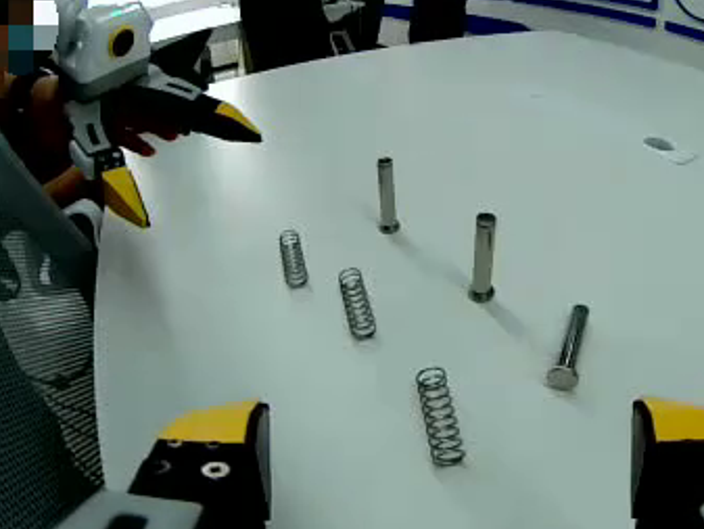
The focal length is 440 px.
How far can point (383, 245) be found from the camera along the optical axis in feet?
1.062

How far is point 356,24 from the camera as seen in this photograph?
2283mm

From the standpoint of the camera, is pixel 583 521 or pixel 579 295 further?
pixel 579 295

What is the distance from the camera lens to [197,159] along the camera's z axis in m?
0.495

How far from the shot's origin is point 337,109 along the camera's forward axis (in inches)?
22.76

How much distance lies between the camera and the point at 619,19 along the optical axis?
1.739 m

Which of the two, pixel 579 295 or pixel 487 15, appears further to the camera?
pixel 487 15

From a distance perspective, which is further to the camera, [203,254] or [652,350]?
[203,254]

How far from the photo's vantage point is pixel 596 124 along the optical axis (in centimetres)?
47.3

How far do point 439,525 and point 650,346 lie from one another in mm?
157

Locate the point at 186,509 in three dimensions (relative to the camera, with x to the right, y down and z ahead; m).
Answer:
(-0.030, 0.042, 0.064)

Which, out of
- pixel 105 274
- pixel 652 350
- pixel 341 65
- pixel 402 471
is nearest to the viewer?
pixel 402 471

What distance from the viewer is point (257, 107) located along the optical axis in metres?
0.630

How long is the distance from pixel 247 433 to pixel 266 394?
0.145 meters

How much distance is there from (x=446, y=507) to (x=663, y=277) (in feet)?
0.704

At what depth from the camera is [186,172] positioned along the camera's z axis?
1.533ft

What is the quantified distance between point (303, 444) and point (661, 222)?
31.5cm

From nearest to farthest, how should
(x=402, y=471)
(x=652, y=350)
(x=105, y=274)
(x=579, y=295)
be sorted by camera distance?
(x=402, y=471) < (x=652, y=350) < (x=579, y=295) < (x=105, y=274)

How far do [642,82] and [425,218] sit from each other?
1.984 feet

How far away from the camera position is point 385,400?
0.721 feet

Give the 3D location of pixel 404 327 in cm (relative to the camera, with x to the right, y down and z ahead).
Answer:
(3.0, 3.7, 25.8)

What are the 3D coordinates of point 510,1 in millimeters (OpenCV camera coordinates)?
(985, -1726, 2388)

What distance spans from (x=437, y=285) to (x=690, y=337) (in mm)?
166
